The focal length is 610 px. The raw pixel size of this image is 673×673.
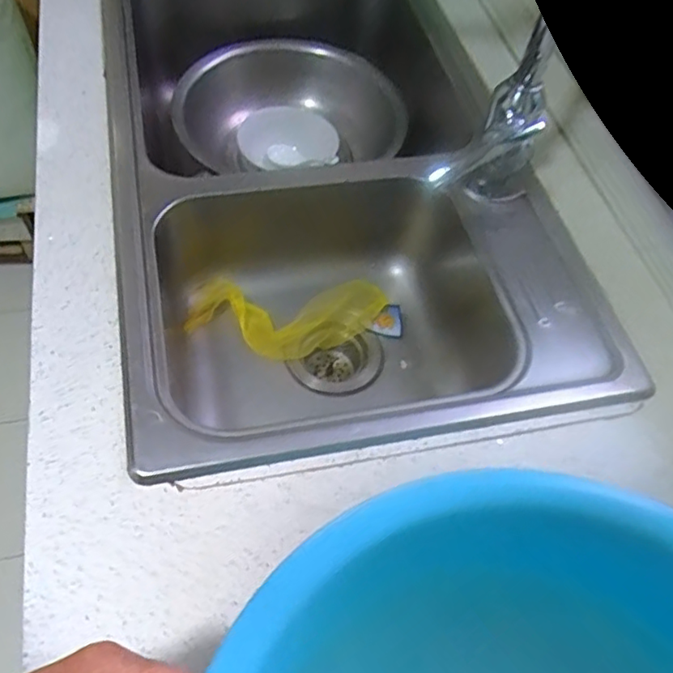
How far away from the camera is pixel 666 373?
0.538 meters

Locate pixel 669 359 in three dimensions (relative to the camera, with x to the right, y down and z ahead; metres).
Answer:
(0.286, 0.020, 0.543)

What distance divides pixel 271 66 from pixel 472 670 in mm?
813

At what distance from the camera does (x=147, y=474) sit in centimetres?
44.6

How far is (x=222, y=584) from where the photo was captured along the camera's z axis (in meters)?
0.415

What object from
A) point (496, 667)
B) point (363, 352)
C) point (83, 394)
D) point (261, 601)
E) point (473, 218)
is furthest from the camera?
point (363, 352)

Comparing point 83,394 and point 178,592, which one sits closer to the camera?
point 178,592

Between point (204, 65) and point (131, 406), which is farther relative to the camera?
point (204, 65)

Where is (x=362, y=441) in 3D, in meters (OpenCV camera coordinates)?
(0.020, 0.082, 0.479)

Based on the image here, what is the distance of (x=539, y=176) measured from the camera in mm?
656

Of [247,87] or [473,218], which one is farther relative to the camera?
[247,87]

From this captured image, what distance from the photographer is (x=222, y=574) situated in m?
0.418

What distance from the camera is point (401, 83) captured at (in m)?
0.814

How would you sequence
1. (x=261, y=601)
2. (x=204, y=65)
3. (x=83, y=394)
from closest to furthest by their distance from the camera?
(x=261, y=601) → (x=83, y=394) → (x=204, y=65)

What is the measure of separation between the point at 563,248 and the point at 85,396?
45.8cm

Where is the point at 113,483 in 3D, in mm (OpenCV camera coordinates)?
(-165, 109, 443)

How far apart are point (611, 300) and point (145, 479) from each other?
438 mm

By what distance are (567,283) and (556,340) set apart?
6.7 cm

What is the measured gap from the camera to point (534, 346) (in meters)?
0.548

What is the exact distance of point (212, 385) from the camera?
0.652 m

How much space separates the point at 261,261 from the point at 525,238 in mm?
287

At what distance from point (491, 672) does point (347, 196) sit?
0.480 m

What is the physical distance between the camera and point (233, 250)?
68.1cm
